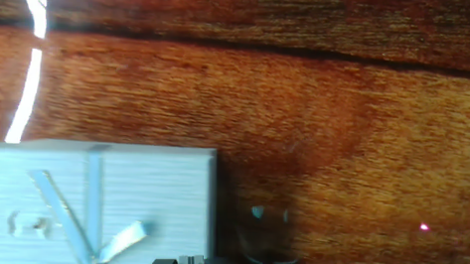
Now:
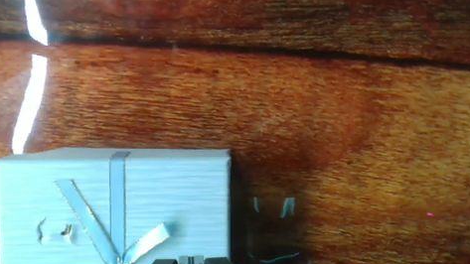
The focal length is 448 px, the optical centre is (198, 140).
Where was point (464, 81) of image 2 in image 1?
[461, 89]
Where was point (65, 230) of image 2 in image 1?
[38, 224]
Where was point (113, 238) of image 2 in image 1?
[88, 235]
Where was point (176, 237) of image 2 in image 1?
[154, 237]
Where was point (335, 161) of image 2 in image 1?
[324, 166]
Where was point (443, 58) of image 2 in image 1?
[441, 63]
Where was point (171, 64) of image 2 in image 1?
[159, 57]
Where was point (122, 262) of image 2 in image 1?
[97, 260]
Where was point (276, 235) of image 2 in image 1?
[260, 239]
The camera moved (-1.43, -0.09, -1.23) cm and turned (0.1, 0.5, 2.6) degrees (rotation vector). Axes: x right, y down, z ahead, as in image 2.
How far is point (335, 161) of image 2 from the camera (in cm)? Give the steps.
Match in image 1: (324, 166)
Lens distortion: small
Corrected for the turn = (324, 166) rotated by (-0.1, -0.5, -2.6) degrees = (321, 161)
Parallax in x = 321 - 335 = -14 px
Pixels from centre = 321 - 198 = 123 px
Depth = (focal length · move right - pixels from centre · move ahead) / parallax = (448 · (-1.43) - 123 · (-1.23)) / (-14) = (-640.64 - (-151.29)) / (-14) = -489.35 / (-14) = 35.0 cm
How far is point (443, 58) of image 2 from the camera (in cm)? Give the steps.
Match in image 1: (441, 63)
Lens distortion: small
Corrected for the turn = (441, 63) rotated by (-0.1, -0.5, -2.6) degrees = (432, 53)
Parallax in x = 432 - 443 = -11 px
Pixels from centre = 432 - 198 = 234 px
Depth = (focal length · move right - pixels from centre · move ahead) / parallax = (448 · (-1.43) - 234 · (-1.23)) / (-11) = (-640.64 - (-287.82)) / (-11) = -352.82 / (-11) = 32.1 cm
